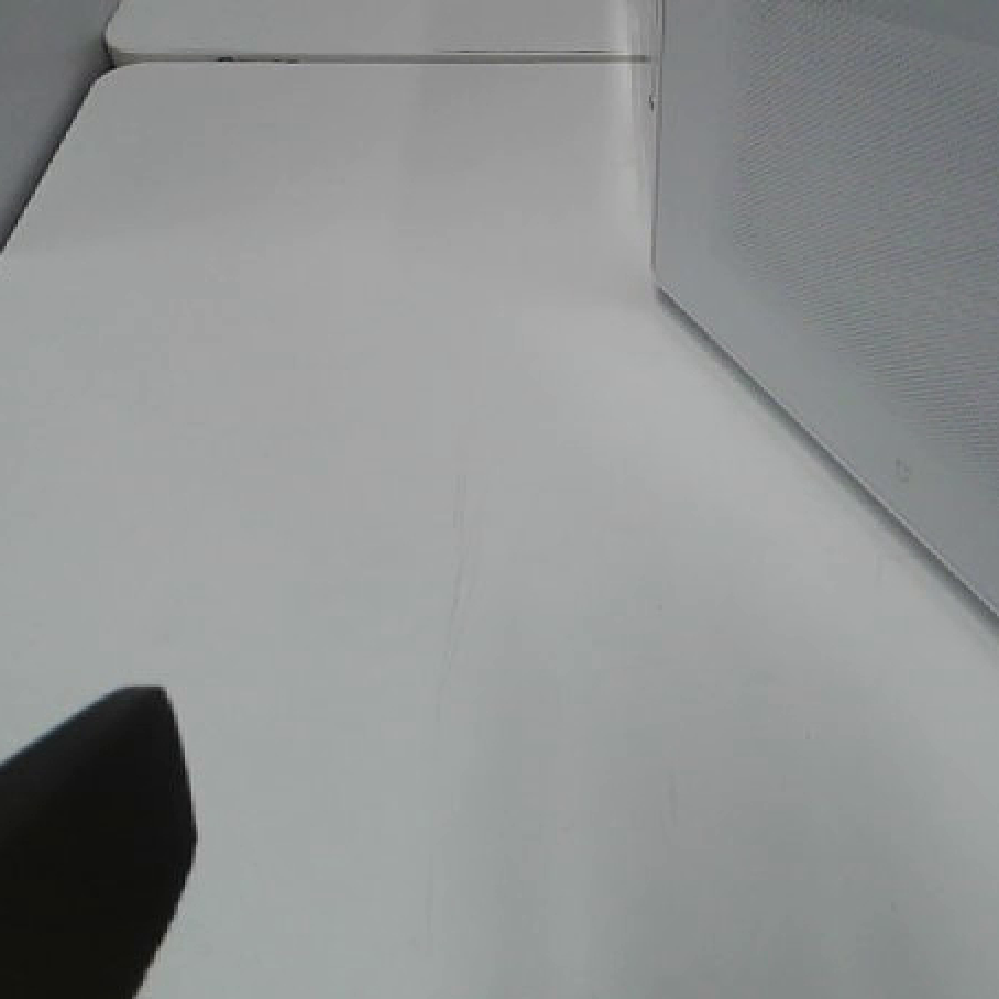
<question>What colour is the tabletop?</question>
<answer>White or light grey</answer>
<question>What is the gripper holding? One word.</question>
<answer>Nothing</answer>
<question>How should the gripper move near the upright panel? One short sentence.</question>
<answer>Approach it slowly and avoid scraping its surface.</answer>
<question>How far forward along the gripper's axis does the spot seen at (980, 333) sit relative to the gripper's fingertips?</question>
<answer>roughly 25.4 centimeters</answer>
